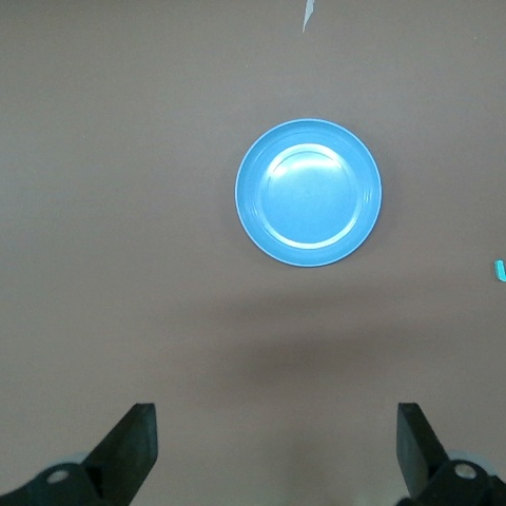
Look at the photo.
Aiming the tool tip at the blue plate @ column 308, row 190 without moving forward requires 16 mm right and 120 mm up.
